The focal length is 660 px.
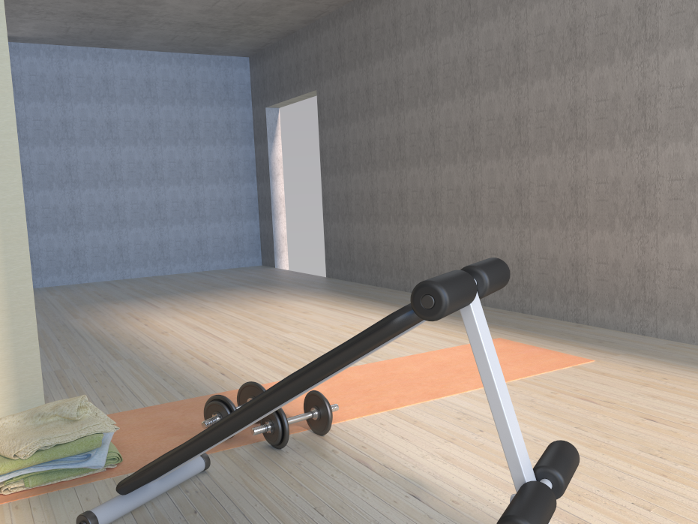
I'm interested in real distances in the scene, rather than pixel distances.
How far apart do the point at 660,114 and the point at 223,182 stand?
6077mm

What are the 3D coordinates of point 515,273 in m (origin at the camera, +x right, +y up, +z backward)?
(1.22, -0.09, -4.85)

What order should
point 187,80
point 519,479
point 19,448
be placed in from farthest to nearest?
point 187,80 > point 19,448 > point 519,479

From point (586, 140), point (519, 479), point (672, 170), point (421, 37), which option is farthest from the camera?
point (421, 37)

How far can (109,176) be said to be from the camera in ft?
26.4

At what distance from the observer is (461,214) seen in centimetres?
532

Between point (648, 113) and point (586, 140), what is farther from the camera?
point (586, 140)

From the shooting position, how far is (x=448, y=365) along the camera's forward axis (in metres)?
3.48

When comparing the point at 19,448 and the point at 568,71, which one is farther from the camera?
the point at 568,71

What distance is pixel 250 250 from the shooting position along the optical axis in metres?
9.02

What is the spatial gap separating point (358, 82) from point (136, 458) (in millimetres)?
4833

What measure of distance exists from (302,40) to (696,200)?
502cm

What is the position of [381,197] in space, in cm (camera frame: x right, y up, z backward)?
(31, 61, -633)

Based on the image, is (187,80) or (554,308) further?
(187,80)

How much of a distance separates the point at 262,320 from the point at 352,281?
2.05 meters

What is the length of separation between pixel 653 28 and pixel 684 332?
5.61 feet

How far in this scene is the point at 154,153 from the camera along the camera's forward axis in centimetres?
831

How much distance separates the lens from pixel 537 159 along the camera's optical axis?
4557mm

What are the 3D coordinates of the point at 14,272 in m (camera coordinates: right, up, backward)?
(-1.45, -0.05, -2.89)

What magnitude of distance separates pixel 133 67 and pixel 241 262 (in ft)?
9.08

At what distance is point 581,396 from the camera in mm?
2877

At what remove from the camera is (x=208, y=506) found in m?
2.02

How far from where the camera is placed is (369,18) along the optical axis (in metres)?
6.22
